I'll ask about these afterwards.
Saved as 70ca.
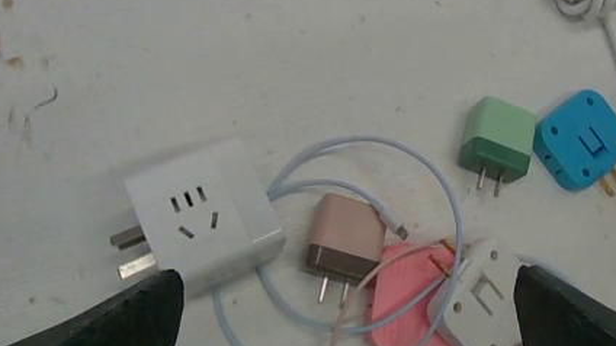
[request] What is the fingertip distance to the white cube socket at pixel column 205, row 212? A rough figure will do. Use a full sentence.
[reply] The gap between the jaw tips and the white cube socket at pixel column 205, row 212 is about 14 cm.
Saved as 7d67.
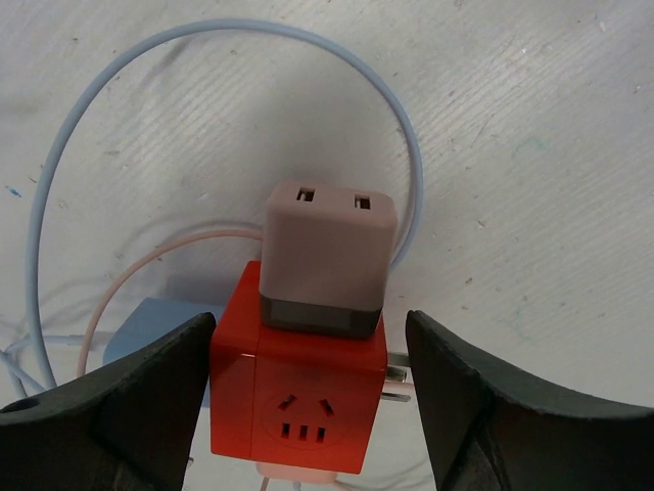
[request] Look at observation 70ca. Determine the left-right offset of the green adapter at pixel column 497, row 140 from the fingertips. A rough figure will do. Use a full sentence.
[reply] The side offset from the fingertips to the green adapter at pixel column 497, row 140 works out to 8 cm right.
